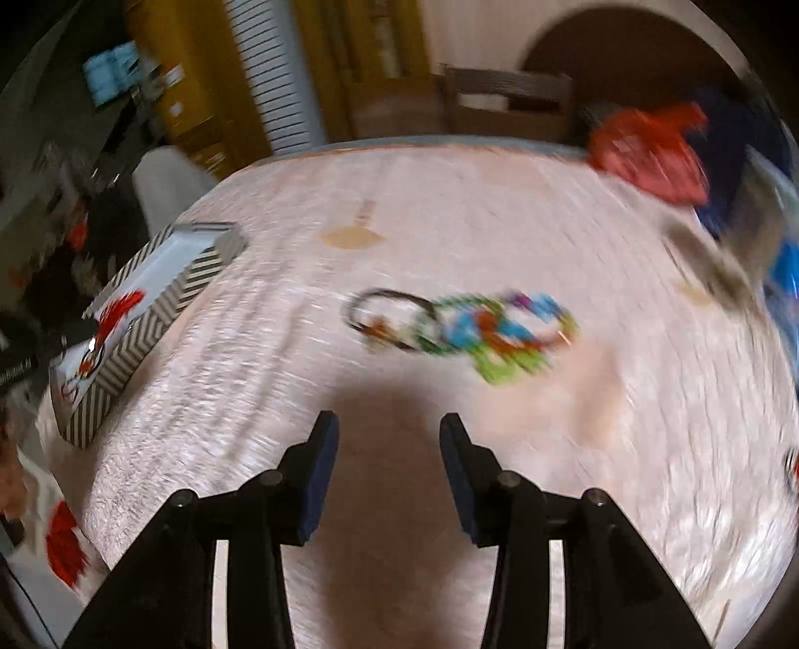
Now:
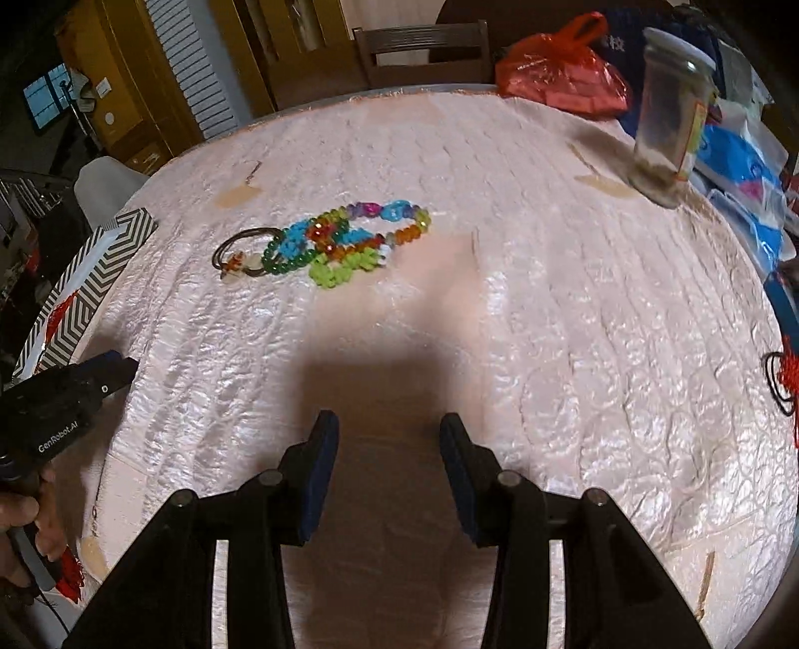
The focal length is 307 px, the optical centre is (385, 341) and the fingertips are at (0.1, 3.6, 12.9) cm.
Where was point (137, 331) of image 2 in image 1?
[241, 375]
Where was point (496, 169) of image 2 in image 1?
[612, 267]
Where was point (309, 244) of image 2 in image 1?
[476, 333]
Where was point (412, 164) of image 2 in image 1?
[542, 248]
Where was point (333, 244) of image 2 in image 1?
[501, 340]
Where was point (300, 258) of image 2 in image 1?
[467, 347]
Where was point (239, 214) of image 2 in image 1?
[361, 263]
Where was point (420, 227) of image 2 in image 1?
[571, 334]
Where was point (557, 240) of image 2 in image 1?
[665, 356]
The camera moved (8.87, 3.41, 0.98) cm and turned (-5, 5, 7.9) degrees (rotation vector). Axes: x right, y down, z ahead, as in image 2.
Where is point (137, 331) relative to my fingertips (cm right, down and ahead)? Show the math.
Same point in image 1: (241, 375)
Lens distortion: too large to triangulate
Depth by eye ~ 20.4 cm
Right of the camera ~ -21.9 cm
Down from the camera ~ -0.9 cm
From the fingertips = (right, down, depth) - fingertips = (-21.9, -0.9, 20.4) - (0.1, 3.6, 12.9) = (-22.0, -4.5, 7.5) cm
Would closing now pinch that exact spot? no
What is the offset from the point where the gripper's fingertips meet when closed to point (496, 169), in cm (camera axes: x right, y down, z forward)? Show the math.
Same point in image 1: (612, 267)
Lens distortion: too large to triangulate
Depth by eye ~ 22.6 cm
Right of the camera ~ 9.7 cm
Down from the camera ~ -15.2 cm
From the fingertips = (right, down, depth) - fingertips = (9.7, -15.2, 22.6) - (0.1, 3.6, 12.9) = (9.6, -18.8, 9.7) cm
Would closing now pinch that exact spot? no
